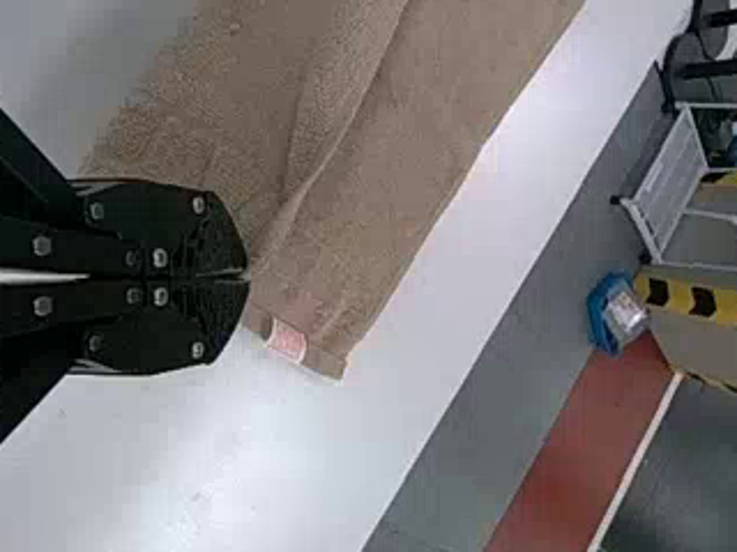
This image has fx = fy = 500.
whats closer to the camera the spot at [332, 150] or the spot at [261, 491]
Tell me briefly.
Going with the spot at [332, 150].
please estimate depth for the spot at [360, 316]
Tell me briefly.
Depth: 350 millimeters.
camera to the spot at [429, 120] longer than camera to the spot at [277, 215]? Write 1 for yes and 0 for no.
1
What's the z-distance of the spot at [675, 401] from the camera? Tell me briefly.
The depth is 2628 millimeters.
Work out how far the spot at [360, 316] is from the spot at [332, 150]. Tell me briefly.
116 millimeters
